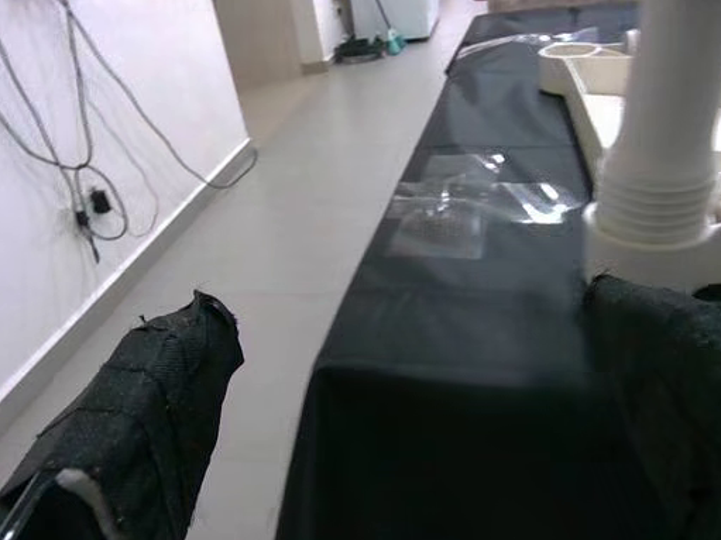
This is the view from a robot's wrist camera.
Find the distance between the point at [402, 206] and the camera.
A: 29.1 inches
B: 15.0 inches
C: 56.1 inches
B
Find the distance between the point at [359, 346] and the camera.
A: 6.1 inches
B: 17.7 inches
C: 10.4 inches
C
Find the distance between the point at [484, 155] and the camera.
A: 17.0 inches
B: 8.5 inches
A
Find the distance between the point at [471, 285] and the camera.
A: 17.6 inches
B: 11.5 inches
B
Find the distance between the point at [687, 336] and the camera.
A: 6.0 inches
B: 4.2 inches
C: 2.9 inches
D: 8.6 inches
C
